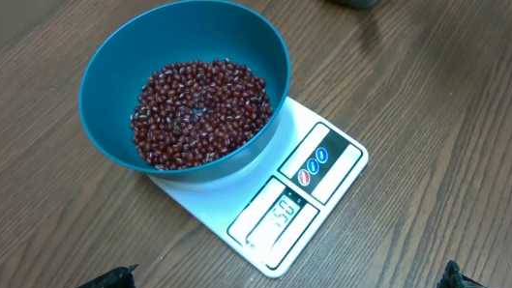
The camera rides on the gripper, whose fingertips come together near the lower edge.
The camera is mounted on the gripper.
**How far forward, along the gripper's axis, is the bowl at (222, 28) from the tips of the jaws? Roughly is fine.**
0.25 m.

**How far should the end effector advance along its axis to be level with the scale at (313, 165)? Roughly is fine.**
0.20 m.

**How far do the fingertips need to slide left or right to match up with the bowl at (222, 28)? Roughly is fine.**
Left 0.06 m.

